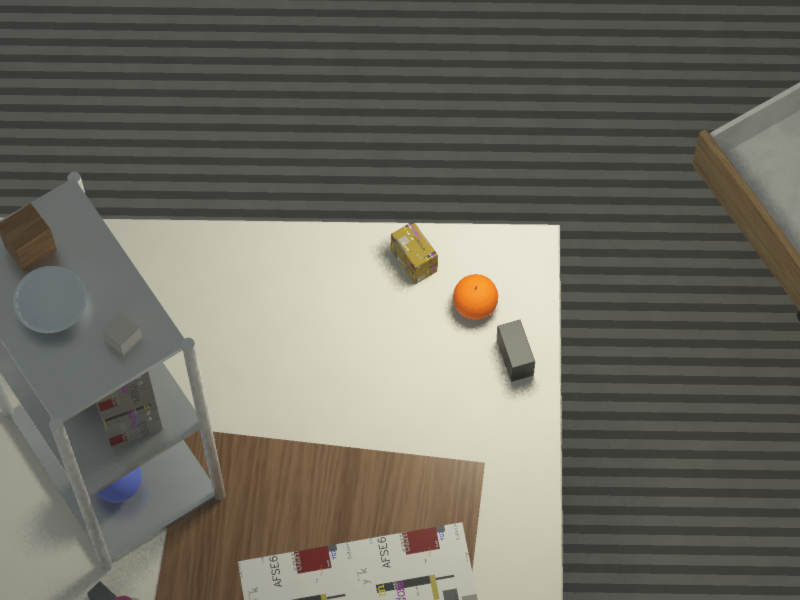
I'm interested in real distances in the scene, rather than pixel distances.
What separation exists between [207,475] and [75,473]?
40.1 cm

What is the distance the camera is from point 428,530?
11.010 feet

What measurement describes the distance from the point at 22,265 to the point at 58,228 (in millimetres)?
67

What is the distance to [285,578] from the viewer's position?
10.927ft

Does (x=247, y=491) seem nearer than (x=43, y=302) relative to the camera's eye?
No

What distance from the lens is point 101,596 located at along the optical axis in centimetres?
330.0

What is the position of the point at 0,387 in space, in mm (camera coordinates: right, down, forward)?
(-516, 113, 3320)

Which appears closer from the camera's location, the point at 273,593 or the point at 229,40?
the point at 273,593

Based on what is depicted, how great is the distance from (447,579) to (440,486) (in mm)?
128

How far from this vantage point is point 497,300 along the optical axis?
345.2 centimetres

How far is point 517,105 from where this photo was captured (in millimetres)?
4666

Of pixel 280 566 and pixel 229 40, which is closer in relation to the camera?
pixel 280 566

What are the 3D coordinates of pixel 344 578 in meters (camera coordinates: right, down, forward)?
(-0.072, 0.361, 3.330)

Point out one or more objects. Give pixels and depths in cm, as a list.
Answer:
- block (27, 237): 289.3 cm

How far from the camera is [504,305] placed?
348.6cm

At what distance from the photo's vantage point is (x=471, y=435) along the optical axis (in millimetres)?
3411

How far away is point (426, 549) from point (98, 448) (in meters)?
0.480

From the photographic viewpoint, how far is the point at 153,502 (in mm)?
3364
